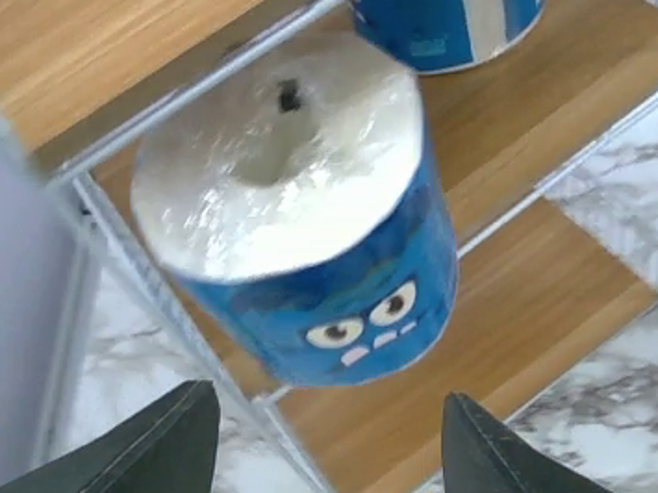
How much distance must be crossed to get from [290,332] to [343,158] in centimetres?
6.7

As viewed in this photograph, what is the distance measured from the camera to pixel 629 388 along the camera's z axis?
532 mm

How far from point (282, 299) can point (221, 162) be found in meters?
0.053

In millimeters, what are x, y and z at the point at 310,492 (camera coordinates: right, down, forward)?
(-14, 191, 548)

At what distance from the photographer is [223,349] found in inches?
13.37

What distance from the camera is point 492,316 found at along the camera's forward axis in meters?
0.579

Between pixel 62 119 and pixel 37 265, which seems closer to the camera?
pixel 62 119

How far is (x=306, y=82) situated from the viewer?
0.857 ft

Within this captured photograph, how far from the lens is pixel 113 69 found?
201 millimetres

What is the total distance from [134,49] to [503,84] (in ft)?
0.771

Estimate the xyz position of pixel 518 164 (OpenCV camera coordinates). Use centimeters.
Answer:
(9.2, -3.9, 35.7)

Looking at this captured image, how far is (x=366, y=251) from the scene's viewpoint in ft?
0.791

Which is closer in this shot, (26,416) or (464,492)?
(464,492)

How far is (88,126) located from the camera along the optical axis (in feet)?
0.639

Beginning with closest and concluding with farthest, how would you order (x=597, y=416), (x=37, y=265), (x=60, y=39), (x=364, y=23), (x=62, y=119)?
(x=62, y=119) → (x=60, y=39) → (x=364, y=23) → (x=597, y=416) → (x=37, y=265)

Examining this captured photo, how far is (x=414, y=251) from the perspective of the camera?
264 millimetres

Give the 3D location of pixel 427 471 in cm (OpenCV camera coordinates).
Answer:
(7.3, 16.7, 52.3)

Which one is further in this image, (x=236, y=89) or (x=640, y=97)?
(x=640, y=97)

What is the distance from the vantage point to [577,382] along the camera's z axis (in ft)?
1.785

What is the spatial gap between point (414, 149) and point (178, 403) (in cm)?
13.9

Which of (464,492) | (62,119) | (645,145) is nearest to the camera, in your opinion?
(464,492)

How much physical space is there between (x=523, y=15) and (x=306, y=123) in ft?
0.610

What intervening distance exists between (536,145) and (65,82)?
234 mm
